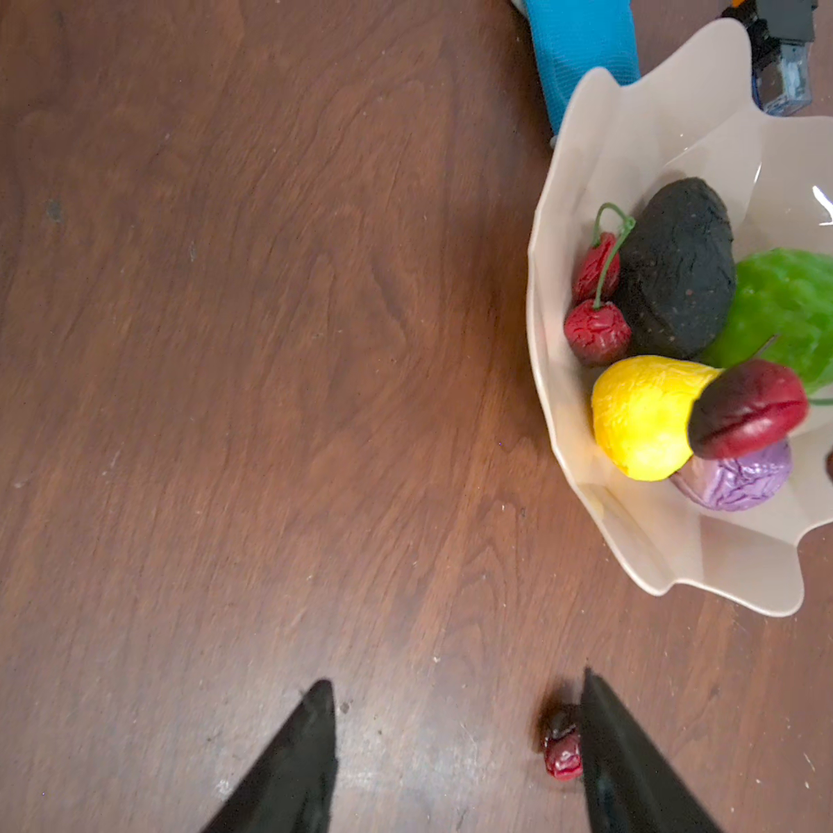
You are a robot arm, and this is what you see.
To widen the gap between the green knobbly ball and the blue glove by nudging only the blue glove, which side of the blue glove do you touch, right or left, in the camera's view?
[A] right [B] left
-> A
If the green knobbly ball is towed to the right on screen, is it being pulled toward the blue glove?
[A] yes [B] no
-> B
